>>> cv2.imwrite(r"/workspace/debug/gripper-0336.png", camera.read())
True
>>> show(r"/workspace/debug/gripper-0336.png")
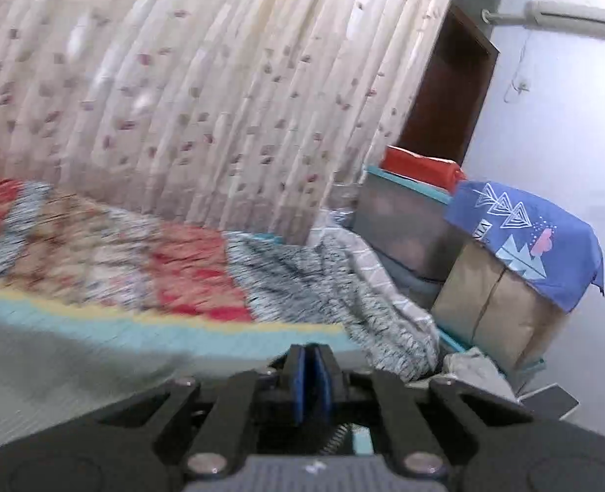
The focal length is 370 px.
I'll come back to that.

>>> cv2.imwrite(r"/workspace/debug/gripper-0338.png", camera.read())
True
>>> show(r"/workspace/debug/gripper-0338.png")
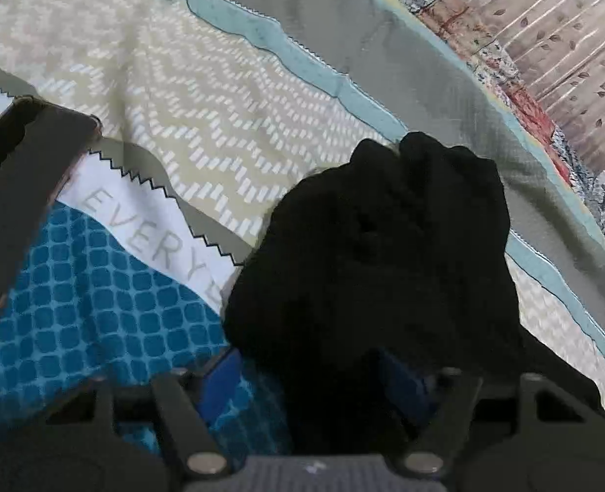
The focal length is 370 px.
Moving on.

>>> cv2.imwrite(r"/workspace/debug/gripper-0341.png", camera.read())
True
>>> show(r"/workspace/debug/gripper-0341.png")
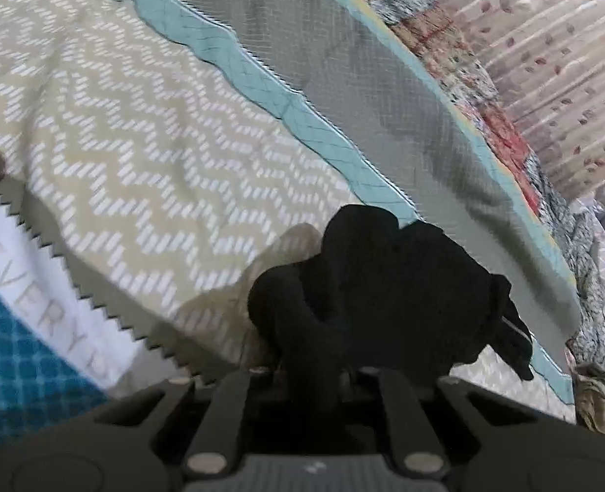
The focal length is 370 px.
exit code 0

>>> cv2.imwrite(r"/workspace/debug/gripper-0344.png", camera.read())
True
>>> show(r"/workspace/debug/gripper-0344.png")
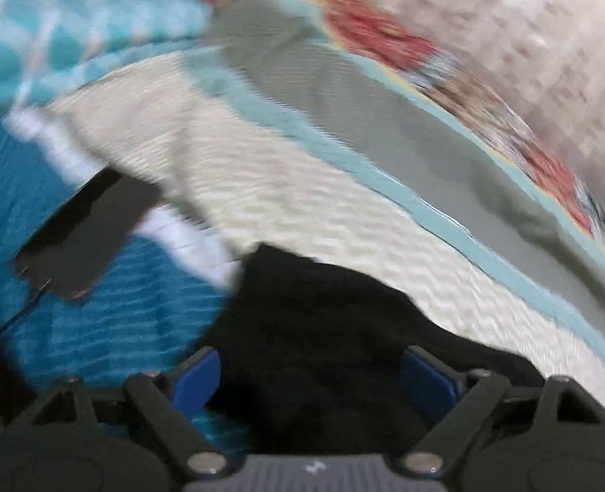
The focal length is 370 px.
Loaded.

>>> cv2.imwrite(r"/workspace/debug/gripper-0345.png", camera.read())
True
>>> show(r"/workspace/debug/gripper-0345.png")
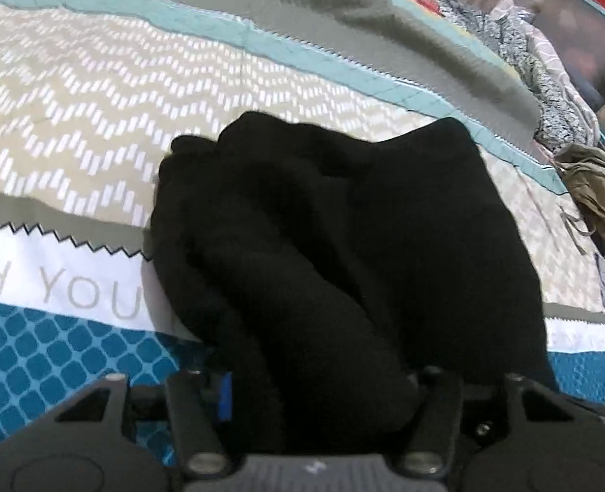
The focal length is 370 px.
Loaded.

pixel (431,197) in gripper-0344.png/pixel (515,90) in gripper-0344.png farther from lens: Pixel (515,90) in gripper-0344.png
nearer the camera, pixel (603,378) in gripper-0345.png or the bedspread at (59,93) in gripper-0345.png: The bedspread at (59,93) in gripper-0345.png
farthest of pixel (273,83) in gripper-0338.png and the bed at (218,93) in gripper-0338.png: Pixel (273,83) in gripper-0338.png
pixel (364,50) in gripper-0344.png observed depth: 817 millimetres
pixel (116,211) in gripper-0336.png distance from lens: 917 millimetres
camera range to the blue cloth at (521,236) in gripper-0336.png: 848 millimetres
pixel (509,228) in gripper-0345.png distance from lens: 149 millimetres
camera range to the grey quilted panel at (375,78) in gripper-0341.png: 538 millimetres
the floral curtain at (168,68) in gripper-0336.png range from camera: 1041 millimetres
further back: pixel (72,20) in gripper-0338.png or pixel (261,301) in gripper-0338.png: Pixel (72,20) in gripper-0338.png
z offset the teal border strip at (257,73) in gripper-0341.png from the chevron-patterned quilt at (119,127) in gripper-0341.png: 165 millimetres
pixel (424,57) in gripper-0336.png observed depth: 1430 millimetres
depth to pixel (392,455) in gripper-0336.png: 59 millimetres
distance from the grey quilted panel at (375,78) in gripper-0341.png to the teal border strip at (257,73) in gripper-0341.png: 225 millimetres
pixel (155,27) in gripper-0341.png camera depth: 330 millimetres
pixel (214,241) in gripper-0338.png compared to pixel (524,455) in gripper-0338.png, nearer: Pixel (524,455) in gripper-0338.png
